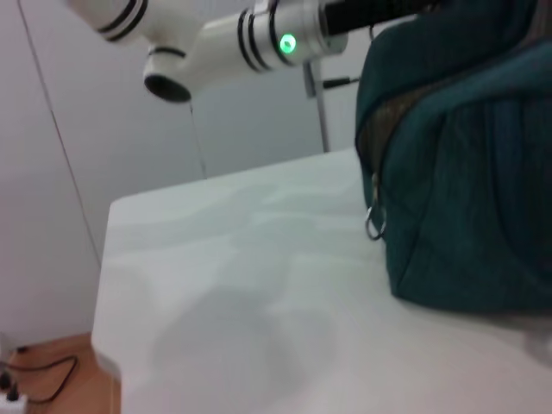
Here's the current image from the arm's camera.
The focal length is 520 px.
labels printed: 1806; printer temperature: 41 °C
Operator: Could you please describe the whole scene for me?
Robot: The photo shows a white tabletop with a dark teal item with a zipper resting on its right side. A white jointed arm with black bands reaches across the top, in front of plain pale panels. At the lower left, a dark cable lies on a brown floor.
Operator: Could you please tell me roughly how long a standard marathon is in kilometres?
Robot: About 42.2 kilometres
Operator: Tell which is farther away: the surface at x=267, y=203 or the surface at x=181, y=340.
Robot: The surface at x=267, y=203 lies farther out.
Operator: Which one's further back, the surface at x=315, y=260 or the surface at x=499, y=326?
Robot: That would be the surface at x=315, y=260.
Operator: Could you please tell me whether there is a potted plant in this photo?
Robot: No, there is no potted plant in view.
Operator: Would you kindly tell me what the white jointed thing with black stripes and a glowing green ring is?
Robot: It appears to be a robot arm.
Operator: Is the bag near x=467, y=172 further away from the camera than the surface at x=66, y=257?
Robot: No
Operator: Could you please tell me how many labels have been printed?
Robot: 1806 labels
